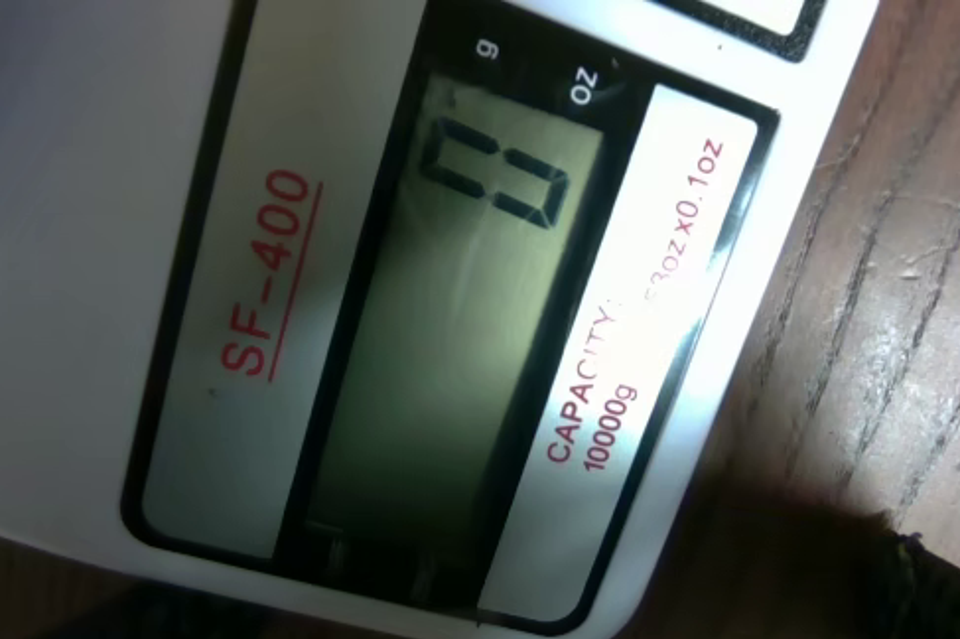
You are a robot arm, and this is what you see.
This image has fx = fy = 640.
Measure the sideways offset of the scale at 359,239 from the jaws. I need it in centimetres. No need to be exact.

2 centimetres left

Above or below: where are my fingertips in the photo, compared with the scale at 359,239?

below

